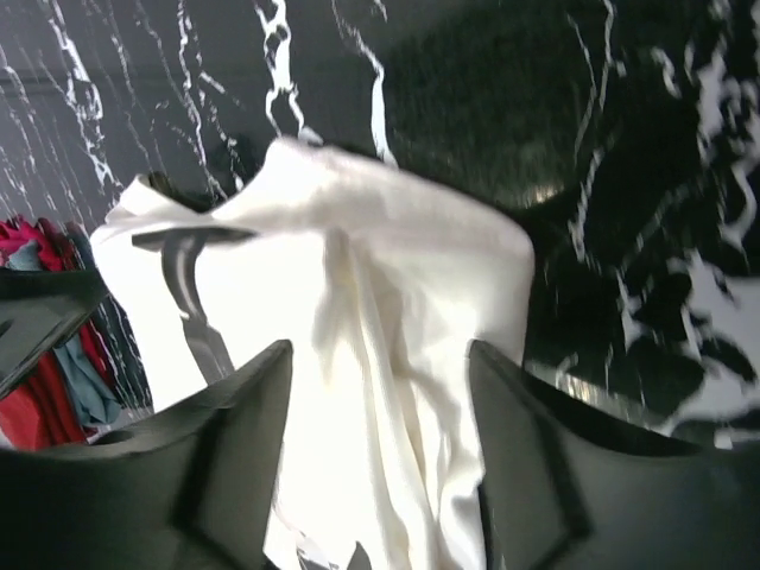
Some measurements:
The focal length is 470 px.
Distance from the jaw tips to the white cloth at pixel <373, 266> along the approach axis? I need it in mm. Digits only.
20
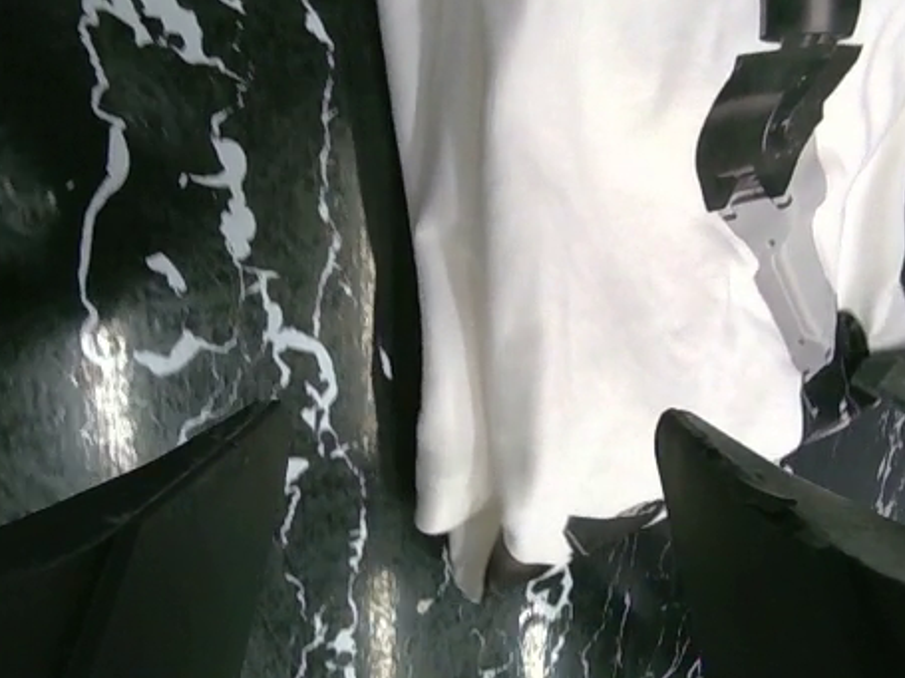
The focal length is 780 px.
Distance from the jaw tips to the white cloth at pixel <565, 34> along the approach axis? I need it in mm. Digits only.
95
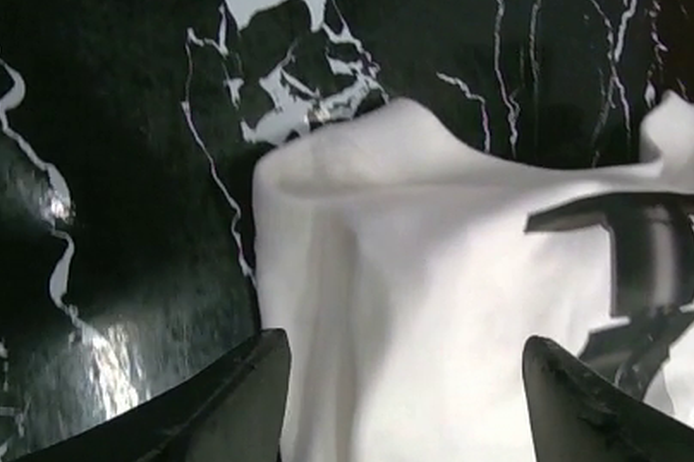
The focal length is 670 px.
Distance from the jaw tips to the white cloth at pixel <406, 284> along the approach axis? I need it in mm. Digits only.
26
